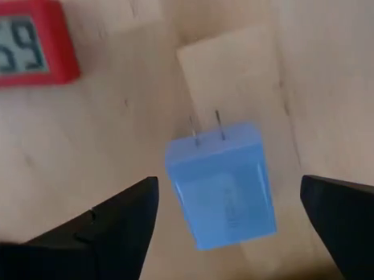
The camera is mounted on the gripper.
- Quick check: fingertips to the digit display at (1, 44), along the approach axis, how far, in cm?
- 1.6 cm
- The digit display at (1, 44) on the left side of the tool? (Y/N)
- Y
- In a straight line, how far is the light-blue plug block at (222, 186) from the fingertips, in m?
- 0.005 m
